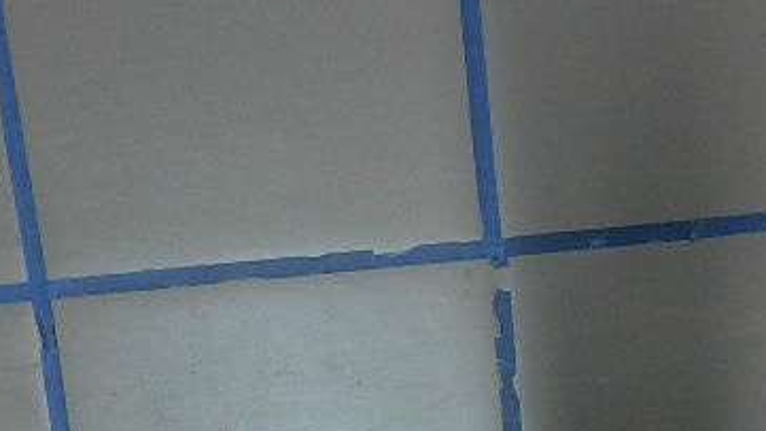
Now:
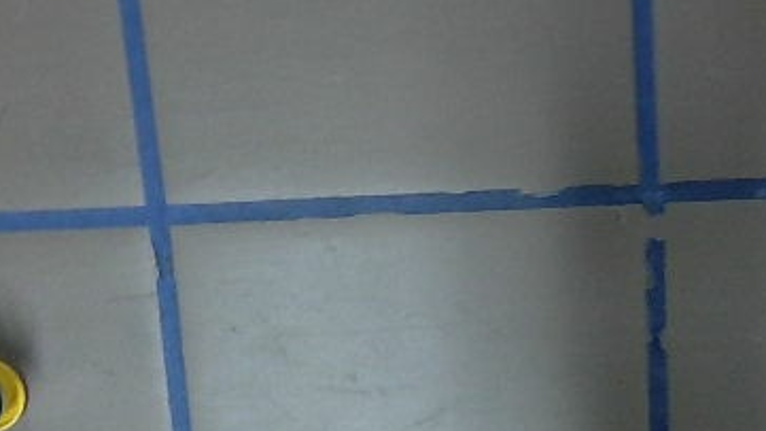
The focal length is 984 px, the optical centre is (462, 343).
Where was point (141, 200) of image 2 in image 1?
[23, 277]
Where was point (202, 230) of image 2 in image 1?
[82, 302]
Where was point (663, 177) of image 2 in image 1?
[504, 232]
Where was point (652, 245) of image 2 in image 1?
[499, 296]
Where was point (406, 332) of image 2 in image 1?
[274, 389]
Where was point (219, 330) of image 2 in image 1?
[100, 394]
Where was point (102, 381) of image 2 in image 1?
out of view
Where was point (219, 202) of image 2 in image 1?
[95, 276]
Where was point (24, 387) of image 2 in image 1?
out of view
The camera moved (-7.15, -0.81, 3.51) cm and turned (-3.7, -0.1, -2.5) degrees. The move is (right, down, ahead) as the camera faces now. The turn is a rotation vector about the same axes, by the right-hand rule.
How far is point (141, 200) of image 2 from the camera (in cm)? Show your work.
Same point in image 1: (23, 277)
Lens distortion: small
Without the rotation = (23, 277) rotated by (3.7, 0.1, 2.5) degrees = (27, 194)
Parallax in x = 27 - 141 = -114 px
Pixels from centre = 27 - 462 = -435 px
Depth = (focal length * move right - pixels from centre * move ahead) / parallax = (984 * (-7.15) - (-435) * 3.51) / (-114) = (-7035.6 - (-1526.85)) / (-114) = -5508.75 / (-114) = 48.3 cm
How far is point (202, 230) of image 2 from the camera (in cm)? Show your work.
Same point in image 1: (82, 302)
Lens distortion: small
Without the rotation = (82, 302) rotated by (3.7, 0.1, 2.5) degrees = (85, 222)
Parallax in x = 85 - 202 = -117 px
Pixels from centre = 85 - 462 = -377 px
Depth = (focal length * move right - pixels from centre * move ahead) / parallax = (984 * (-7.15) - (-377) * 3.51) / (-117) = (-7035.6 - (-1323.27)) / (-117) = -5712.33 / (-117) = 48.8 cm
